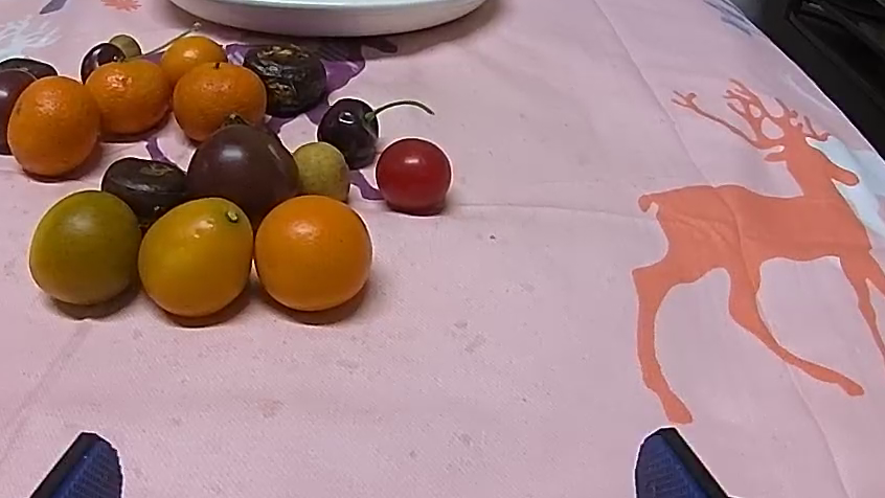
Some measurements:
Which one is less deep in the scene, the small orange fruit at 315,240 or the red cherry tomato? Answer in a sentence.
The small orange fruit is in front.
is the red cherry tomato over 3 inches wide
no
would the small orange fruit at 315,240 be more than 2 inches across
no
